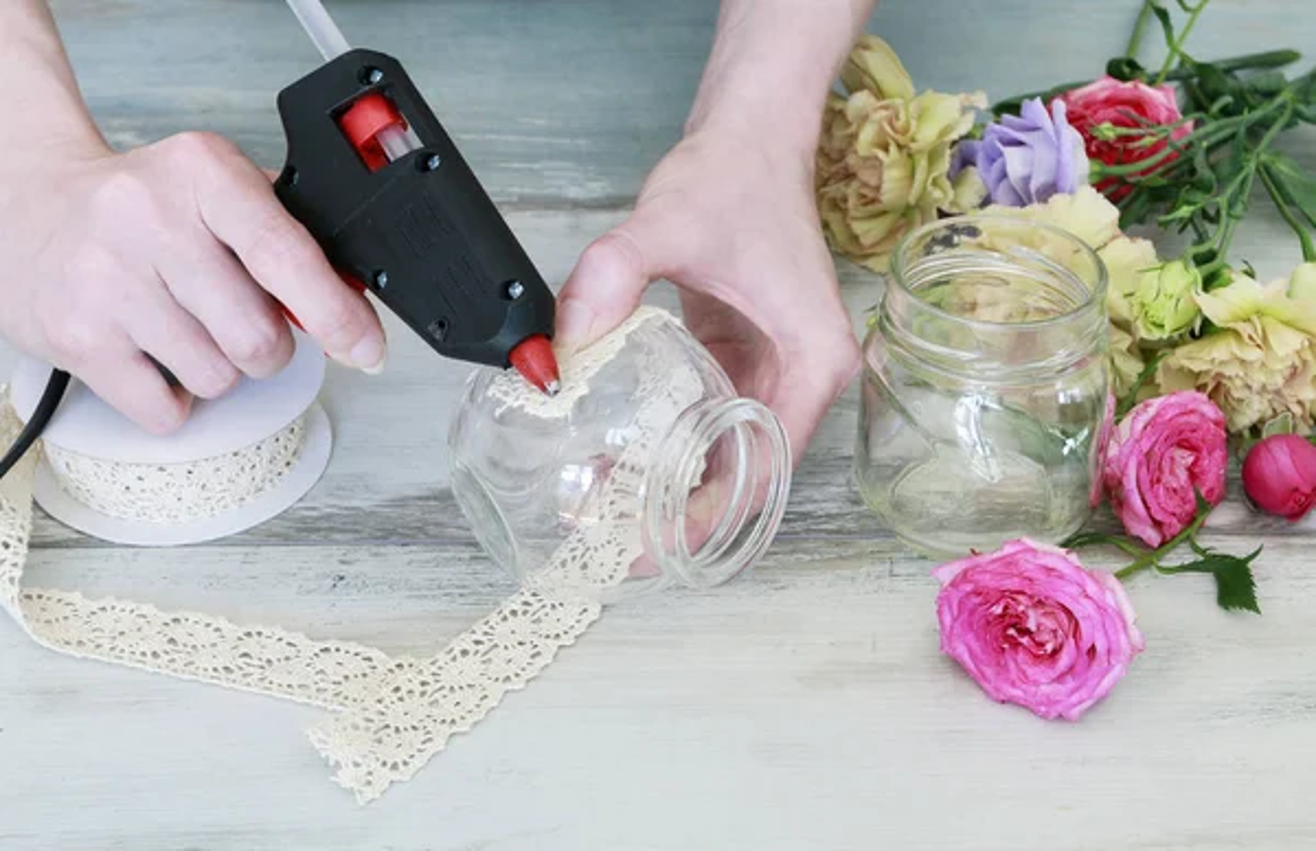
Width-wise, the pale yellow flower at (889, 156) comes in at 64 mm.
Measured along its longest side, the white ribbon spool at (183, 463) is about 76 mm.
